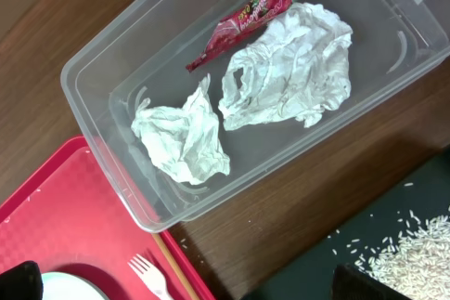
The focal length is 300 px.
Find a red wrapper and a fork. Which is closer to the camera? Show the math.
Red wrapper: pixel (235, 28), depth ≈ 31.7 cm
Fork: pixel (147, 272), depth ≈ 36.2 cm
Comparison: 31.7 < 36.2
Answer: red wrapper
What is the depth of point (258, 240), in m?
0.329
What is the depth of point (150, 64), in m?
0.361
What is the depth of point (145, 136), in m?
0.344
